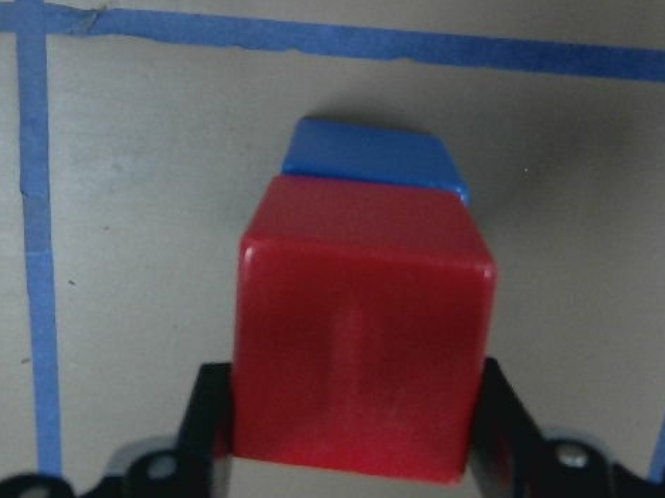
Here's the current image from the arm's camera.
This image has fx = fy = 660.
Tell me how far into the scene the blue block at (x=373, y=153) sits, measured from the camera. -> roughly 18.9cm
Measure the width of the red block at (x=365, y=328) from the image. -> roughly 4.9cm
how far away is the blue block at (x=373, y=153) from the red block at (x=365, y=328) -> roughly 7.0cm
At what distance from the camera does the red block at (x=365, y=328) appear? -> roughly 12.9cm
